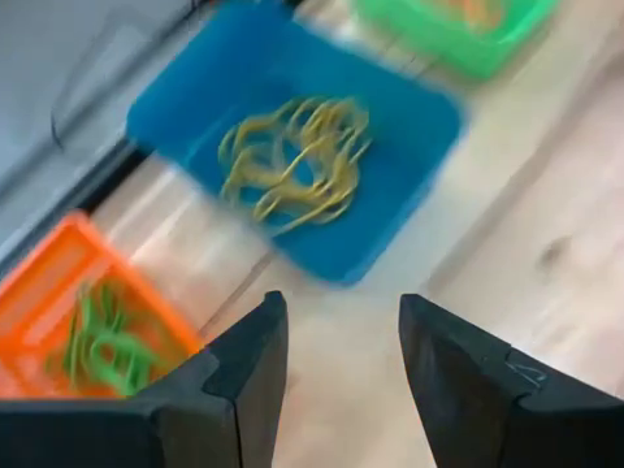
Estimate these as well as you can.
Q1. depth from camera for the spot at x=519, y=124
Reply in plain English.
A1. The distance between the lens and the spot at x=519, y=124 is 0.291 metres.

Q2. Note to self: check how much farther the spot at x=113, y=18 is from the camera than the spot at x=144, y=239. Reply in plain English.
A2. Along the optical axis, the spot at x=113, y=18 is offset behind the spot at x=144, y=239 by 1.304 metres.

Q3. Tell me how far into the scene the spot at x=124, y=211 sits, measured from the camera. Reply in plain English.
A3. The z-distance from the camera to the spot at x=124, y=211 is 0.324 metres.

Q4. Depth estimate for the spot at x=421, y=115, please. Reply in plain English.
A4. In camera coordinates, the spot at x=421, y=115 has a depth of 0.259 metres.

